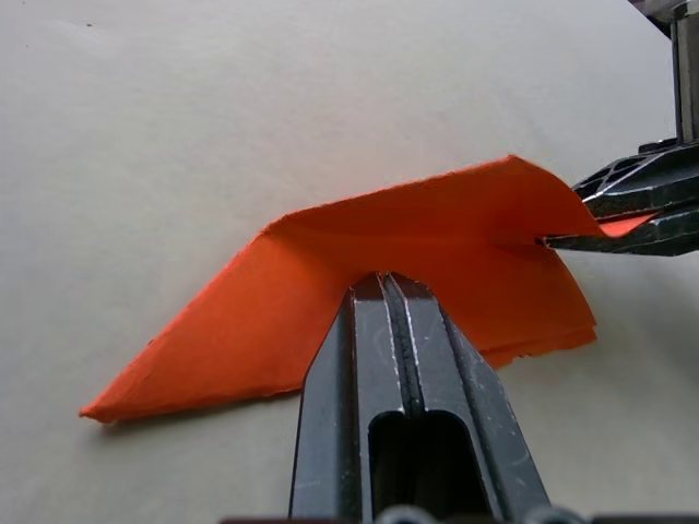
Input: Measure the spot at pixel (575, 346) to the spot at pixel (113, 116), straight line. In m, please. No need to be exact. Just the number.
Output: 0.16
Input: Of the spot at pixel (25, 476) and the spot at pixel (104, 183), which has the smaller depth?
Output: spot at pixel (25, 476)
Input: Estimate, in the real 3D scene, the distance from the spot at pixel (245, 412) to the spot at pixel (294, 109). In m, please. No need to be exact. Just the number.
Output: 0.11
Input: What's the length of the vector from the spot at pixel (104, 183) to the spot at pixel (330, 39) (m)? No need to be exact. Just the number.
Output: 0.12
Input: How far off is the spot at pixel (245, 412) from whoever took this picture (m)? No need to be exact. Just the number.
Output: 0.09
